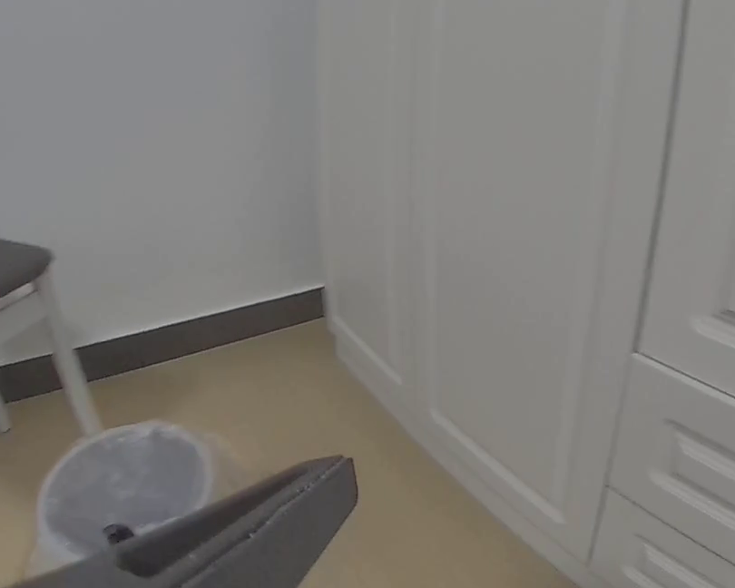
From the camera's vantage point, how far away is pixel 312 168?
1.253 meters

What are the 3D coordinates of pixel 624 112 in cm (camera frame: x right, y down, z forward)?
(20.8, -15.4, 33.5)

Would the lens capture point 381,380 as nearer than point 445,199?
No

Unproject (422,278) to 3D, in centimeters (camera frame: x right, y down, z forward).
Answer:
(8.1, -2.3, 71.8)

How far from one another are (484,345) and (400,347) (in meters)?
0.258

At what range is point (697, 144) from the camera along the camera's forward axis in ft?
0.921

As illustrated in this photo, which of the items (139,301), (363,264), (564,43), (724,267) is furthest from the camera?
(139,301)

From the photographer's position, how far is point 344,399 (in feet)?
3.595

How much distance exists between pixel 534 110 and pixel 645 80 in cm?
13.8

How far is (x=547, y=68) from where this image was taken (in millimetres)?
402

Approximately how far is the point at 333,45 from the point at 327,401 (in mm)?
733

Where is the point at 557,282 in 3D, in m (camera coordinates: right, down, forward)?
(0.194, -0.009, 0.464)

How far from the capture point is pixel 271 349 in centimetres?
129.5

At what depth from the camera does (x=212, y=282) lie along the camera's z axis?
1257 millimetres

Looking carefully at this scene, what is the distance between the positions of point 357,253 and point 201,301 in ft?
1.763

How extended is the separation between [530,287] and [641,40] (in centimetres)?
28.9

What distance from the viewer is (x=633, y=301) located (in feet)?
1.237

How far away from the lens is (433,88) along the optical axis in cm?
58.1

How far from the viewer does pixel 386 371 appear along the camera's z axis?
947mm

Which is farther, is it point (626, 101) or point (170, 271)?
point (170, 271)

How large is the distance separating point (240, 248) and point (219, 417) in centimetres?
41.8

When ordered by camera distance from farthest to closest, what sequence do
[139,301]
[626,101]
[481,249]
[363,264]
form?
[139,301] → [363,264] → [481,249] → [626,101]

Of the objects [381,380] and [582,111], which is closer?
[582,111]
